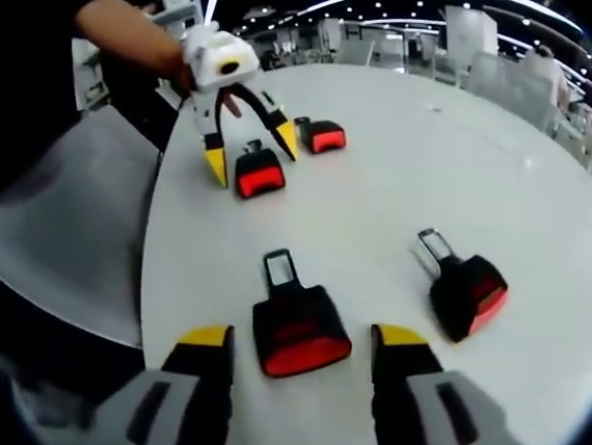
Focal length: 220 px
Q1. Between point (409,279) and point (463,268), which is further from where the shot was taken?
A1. point (409,279)

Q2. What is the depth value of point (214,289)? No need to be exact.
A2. about 0.16 m

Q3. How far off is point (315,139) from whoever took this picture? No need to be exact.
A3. about 0.26 m

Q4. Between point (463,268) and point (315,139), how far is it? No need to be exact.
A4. about 0.22 m

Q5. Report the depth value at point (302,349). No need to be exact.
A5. about 0.10 m

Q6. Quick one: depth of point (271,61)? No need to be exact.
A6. about 4.62 m

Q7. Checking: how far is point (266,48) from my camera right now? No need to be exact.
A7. about 4.54 m

